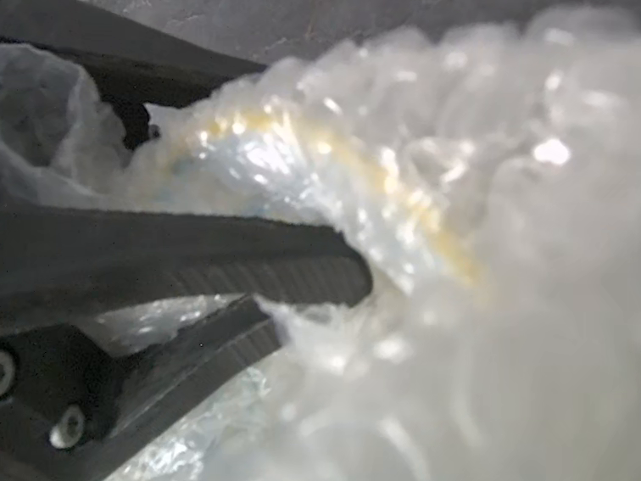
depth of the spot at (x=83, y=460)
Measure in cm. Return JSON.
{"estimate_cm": 10.9}
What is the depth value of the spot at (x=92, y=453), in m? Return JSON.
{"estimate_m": 0.109}
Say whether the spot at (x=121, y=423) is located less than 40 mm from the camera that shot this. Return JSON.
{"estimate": false}
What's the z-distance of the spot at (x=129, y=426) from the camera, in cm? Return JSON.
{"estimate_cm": 11.0}
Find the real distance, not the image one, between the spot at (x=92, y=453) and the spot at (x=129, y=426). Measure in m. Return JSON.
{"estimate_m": 0.007}
